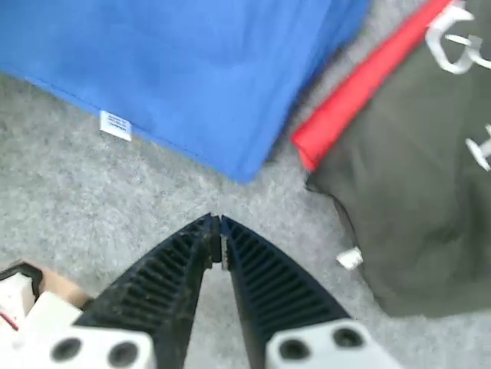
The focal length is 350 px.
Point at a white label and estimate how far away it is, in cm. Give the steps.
Pixel: (116, 124)
Opposite edges: (99, 119), (131, 132)
Size in pixels = sqrt((131 - 99)^2 + (132 - 119)^2) = 35 px
Actual size: about 1.9 cm
Depth = focal length * actual size / size in pixels = 350 * 1.9 / 35 = 19.0 cm
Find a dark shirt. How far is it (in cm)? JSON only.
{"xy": [414, 192], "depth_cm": 17.8}
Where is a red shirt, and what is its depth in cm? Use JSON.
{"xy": [360, 92], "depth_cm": 19.1}
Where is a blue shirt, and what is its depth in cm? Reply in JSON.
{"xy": [192, 68], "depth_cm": 19.4}
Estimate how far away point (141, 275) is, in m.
0.10
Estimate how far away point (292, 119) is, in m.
0.22
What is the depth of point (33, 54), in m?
0.19
